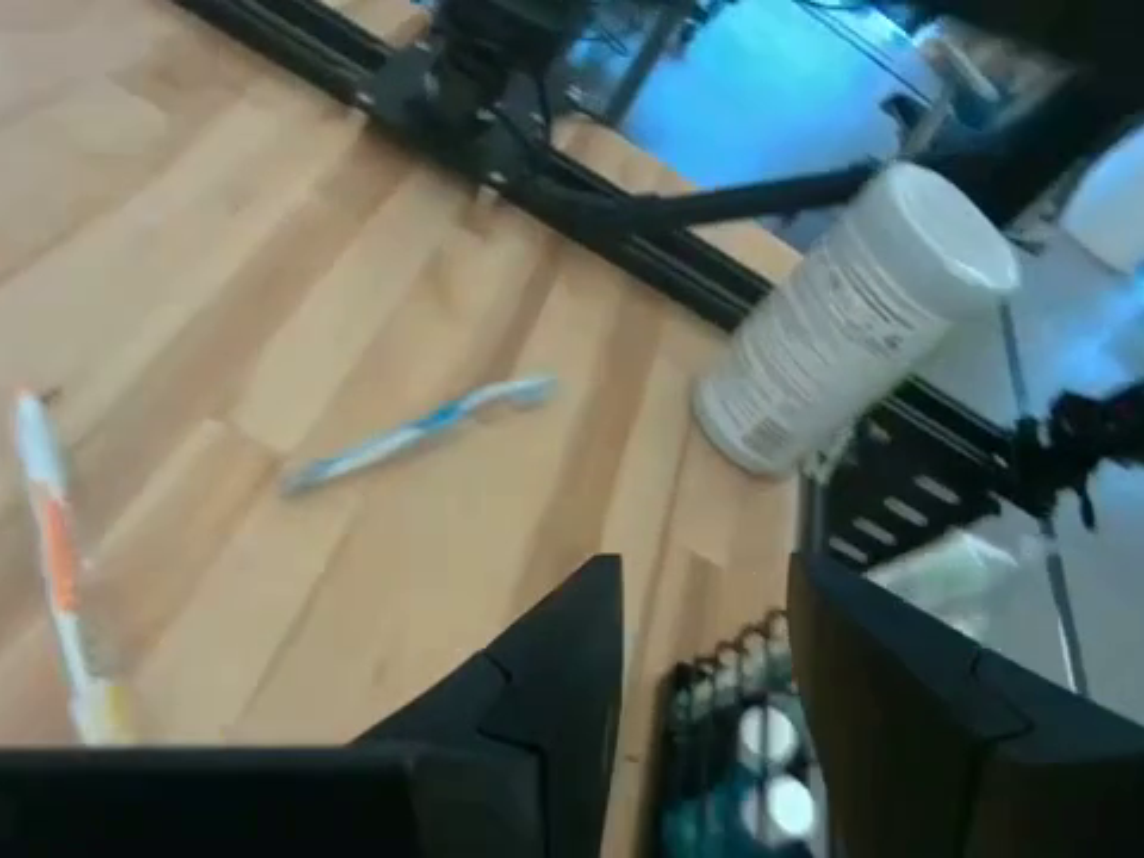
length the white bottle at [911, 265] please
Give it in cm. Roughly is fine. Digits only.
Answer:
23
What width must the gripper clear to close on the white bottle at [911, 265] (cm)? Roughly is fine. Digits only.
Answer:
10
Find the depth of the toothbrush at [525, 392]. Give it in cm. Roughly is fine. Digits only.
Answer:
49
Estimate the distance between the camera and the white bottle at [911, 265]. Give it in cm. Roughly is fine. Digits only.
Answer:
43
